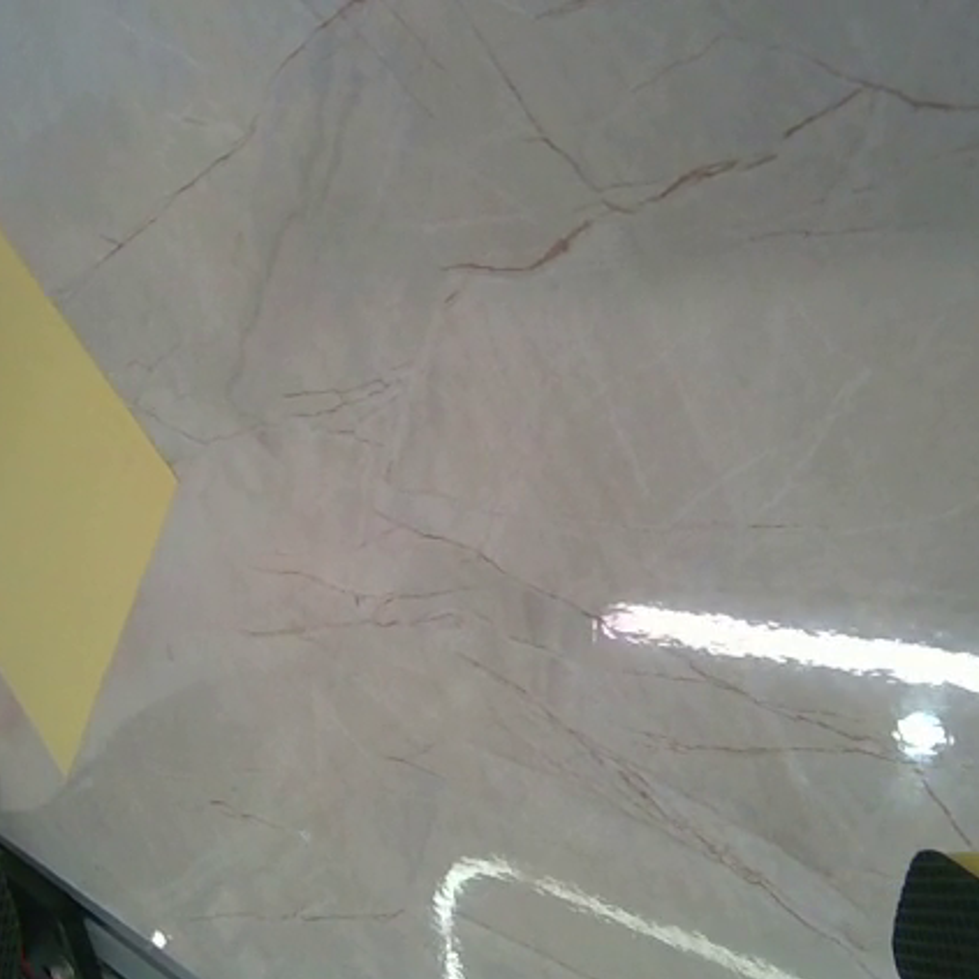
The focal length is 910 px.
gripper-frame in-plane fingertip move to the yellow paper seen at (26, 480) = 0.138 meters to the left, 0.036 meters down
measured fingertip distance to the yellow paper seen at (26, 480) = 0.253 meters
